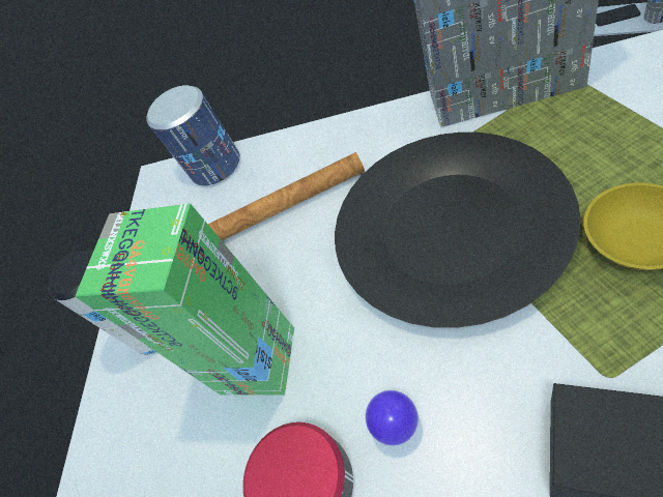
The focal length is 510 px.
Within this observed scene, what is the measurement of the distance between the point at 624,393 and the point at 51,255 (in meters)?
2.12

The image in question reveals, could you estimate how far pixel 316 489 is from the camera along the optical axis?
384mm

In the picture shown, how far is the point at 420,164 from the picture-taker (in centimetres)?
56.4

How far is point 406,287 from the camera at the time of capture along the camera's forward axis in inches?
19.10

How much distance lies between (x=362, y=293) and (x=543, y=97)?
31.4 cm

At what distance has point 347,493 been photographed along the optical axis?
392mm

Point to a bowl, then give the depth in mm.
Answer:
(628, 225), 459 mm

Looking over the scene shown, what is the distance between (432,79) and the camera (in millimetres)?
544

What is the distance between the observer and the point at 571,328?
42.7 centimetres

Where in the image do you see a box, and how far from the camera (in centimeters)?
[189,300], 33.5 centimeters

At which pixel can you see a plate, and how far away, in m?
(457, 230), 0.509 m

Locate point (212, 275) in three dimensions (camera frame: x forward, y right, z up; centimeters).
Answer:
(36.7, -8.6, -2.0)

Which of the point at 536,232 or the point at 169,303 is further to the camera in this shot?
the point at 536,232

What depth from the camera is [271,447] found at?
41.1cm

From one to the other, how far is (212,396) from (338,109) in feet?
5.39

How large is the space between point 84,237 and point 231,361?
1839mm

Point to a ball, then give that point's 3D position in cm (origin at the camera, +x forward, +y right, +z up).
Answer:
(392, 417), at (39.0, 4.7, -13.1)

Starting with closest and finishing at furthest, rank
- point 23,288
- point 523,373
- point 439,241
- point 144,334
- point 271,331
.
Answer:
point 144,334, point 523,373, point 271,331, point 439,241, point 23,288

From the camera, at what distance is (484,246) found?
1.607 ft

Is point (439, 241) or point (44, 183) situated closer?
point (439, 241)

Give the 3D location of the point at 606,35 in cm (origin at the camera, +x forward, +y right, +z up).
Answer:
(177.0, 96.3, 74.5)
